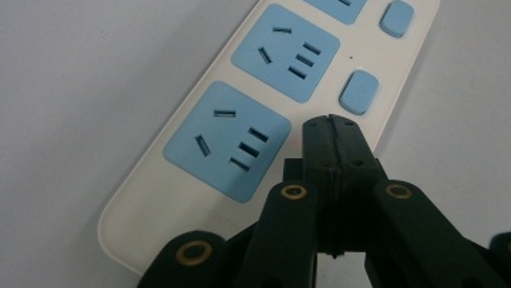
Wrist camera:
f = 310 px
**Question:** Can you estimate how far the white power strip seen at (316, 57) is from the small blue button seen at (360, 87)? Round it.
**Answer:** 2 centimetres

